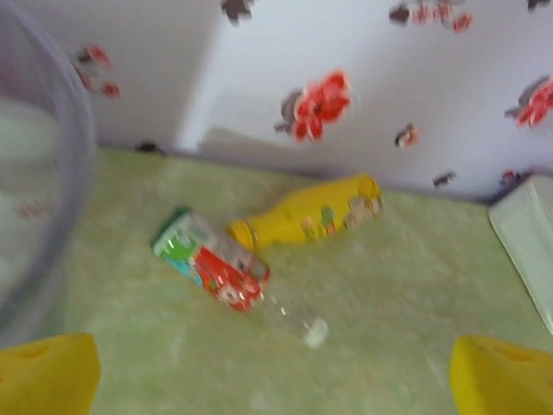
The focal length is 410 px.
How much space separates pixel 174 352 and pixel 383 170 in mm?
424

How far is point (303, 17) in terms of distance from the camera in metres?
0.431

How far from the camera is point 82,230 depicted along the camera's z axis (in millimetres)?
444

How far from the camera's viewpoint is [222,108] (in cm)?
51.6

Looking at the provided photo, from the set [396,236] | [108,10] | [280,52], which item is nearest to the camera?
[108,10]

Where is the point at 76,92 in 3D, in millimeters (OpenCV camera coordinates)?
(-97, -56, 195)

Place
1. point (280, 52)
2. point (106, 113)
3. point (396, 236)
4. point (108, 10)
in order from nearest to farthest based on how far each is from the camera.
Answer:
point (108, 10), point (280, 52), point (106, 113), point (396, 236)

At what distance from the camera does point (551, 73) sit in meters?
0.542

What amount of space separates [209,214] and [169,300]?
0.125 meters

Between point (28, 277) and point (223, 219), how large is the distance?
381mm

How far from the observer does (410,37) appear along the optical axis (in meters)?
0.469

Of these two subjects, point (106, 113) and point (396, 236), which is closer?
point (106, 113)

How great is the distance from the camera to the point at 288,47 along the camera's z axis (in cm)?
45.9

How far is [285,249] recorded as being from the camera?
52.9 centimetres

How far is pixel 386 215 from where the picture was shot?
2.079ft

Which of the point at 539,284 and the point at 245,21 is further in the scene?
the point at 539,284

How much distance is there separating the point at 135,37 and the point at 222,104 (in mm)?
129

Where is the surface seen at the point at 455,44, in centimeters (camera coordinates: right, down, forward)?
(21.3, -19.4, 48.4)

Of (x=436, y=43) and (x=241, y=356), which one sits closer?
(x=241, y=356)

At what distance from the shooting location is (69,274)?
1.357 ft

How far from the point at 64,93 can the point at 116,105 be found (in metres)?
0.311

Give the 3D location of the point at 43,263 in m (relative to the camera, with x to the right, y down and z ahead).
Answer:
(-0.082, 0.020, 0.142)

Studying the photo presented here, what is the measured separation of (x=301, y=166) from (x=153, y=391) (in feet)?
1.223
